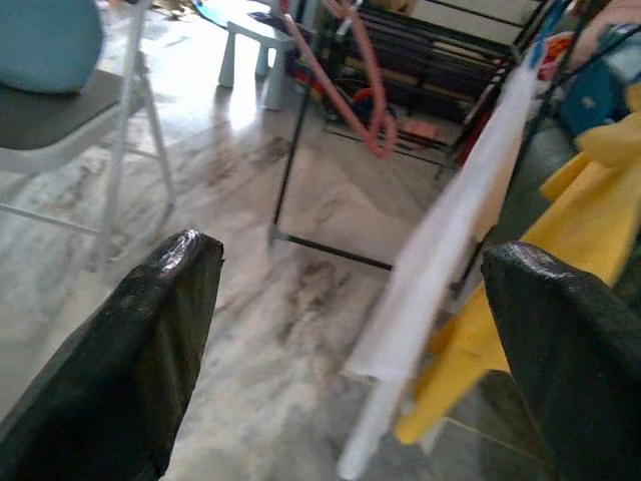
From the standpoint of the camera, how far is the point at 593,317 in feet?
0.21

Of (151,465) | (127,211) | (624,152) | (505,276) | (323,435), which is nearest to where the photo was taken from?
(151,465)

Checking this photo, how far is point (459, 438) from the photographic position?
87.4cm

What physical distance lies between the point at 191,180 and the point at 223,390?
0.67 metres

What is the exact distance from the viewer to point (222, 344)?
0.89 m

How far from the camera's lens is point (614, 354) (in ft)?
0.20

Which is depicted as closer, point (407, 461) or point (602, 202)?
point (602, 202)

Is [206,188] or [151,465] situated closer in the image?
[151,465]

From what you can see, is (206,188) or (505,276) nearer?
(505,276)

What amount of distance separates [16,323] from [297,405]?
603 mm

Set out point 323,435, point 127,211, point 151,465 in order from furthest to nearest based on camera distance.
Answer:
point 127,211, point 323,435, point 151,465

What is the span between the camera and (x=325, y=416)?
834 mm

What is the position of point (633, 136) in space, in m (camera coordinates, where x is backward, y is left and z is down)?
(-0.425, -0.330, -0.107)

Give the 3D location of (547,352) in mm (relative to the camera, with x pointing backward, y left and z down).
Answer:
(-76, -43, 21)

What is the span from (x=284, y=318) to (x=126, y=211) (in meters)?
0.53

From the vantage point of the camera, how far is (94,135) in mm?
740

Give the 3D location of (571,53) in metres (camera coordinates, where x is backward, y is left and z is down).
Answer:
(-0.886, -0.552, -0.406)

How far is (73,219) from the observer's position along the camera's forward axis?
103.8 centimetres

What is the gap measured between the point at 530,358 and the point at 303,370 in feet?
2.80

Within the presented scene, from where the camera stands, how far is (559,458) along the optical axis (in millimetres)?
74

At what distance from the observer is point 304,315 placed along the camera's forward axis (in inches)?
38.82

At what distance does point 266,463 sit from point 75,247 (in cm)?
67.4
